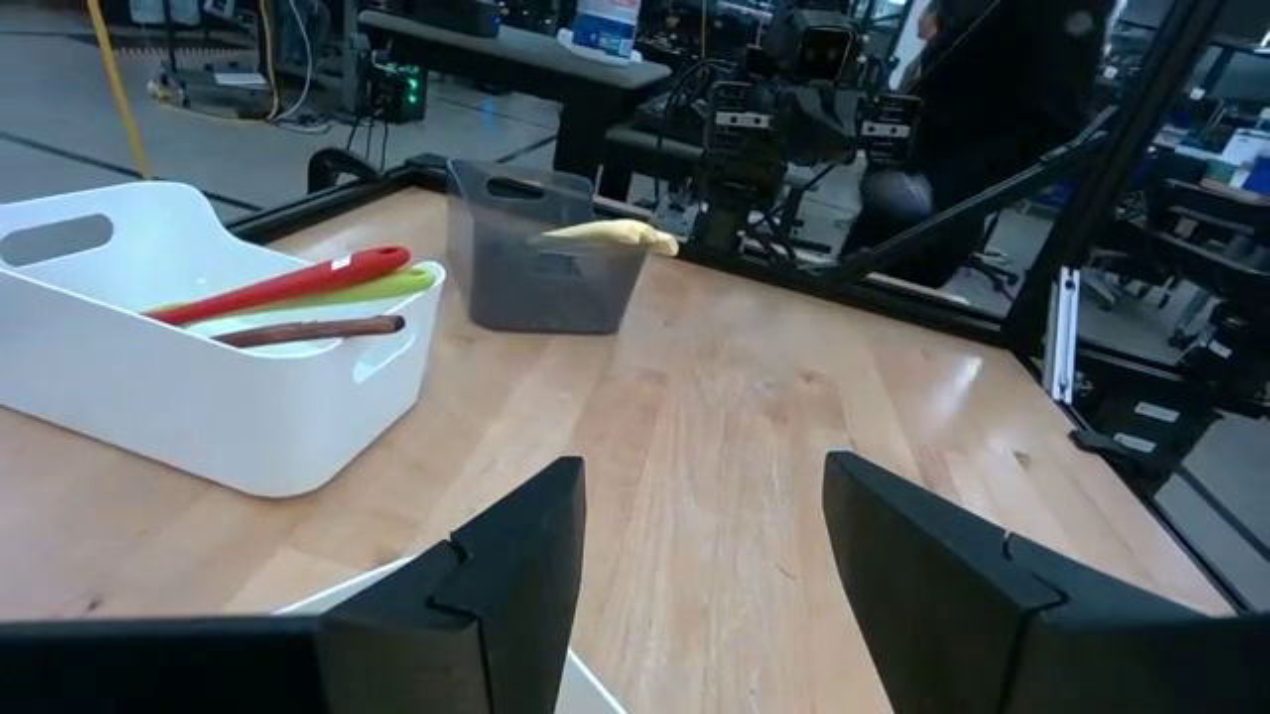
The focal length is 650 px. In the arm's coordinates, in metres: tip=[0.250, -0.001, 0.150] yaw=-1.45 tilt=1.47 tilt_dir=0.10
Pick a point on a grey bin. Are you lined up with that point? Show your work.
Grey bin: at (546, 268)
Spot straight below the gripper: below the picture
Gap right in the picture ~ -0.059 m
Gap up in the picture ~ 0.354 m
Picture right, in the arm's axes = (cos(yaw), sin(yaw)) = (cos(-1.45), sin(-1.45)) = (0.121, -0.993)
Picture up, in the arm's axes = (-sin(yaw), cos(yaw)) = (0.993, 0.121)
Move = gap right * picture right + gap up * picture up = -0.059 * (0.121, -0.993) + 0.354 * (0.993, 0.121) = (0.344, 0.101) m
New position = tip + move = (0.250, -0.001) + (0.344, 0.101) = (0.594, 0.100) m
Length of the move = sqrt(0.344**2 + 0.101**2) = 0.359 m
Lined up (within 0.02 m)? 0.359 >= 0.02, so no
